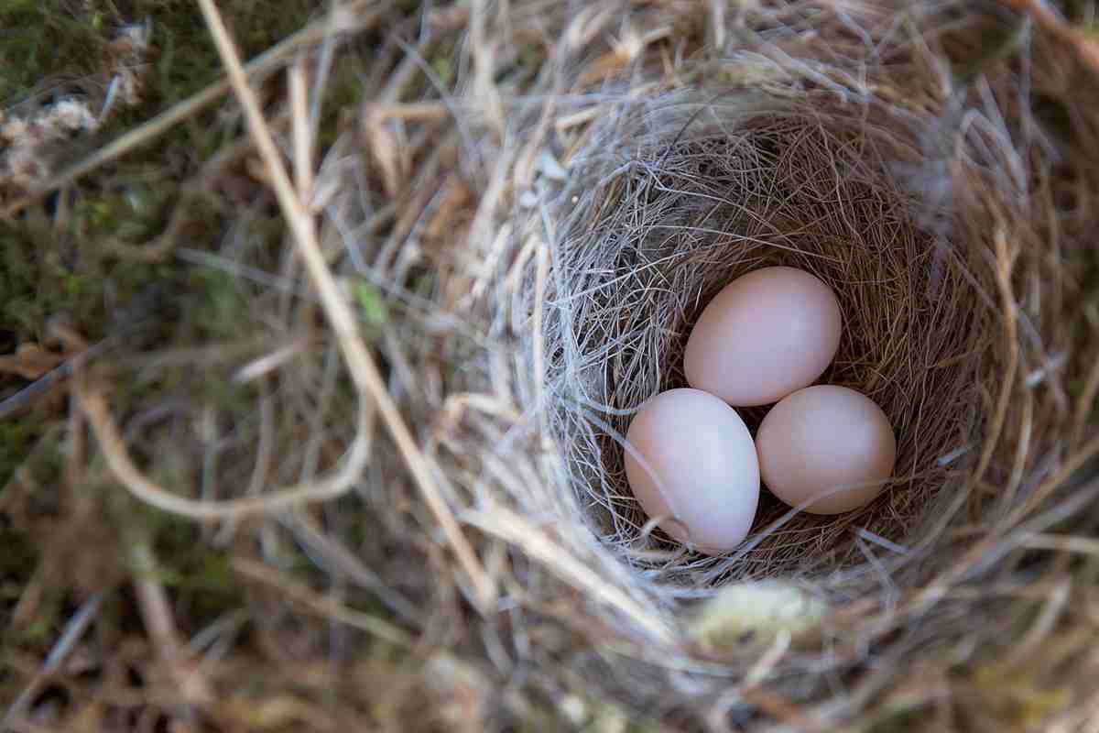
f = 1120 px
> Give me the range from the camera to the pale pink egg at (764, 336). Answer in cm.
I'd say 12 cm.
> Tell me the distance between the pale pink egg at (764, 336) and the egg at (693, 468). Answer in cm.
~2 cm
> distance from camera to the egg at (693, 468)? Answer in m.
About 0.12 m.
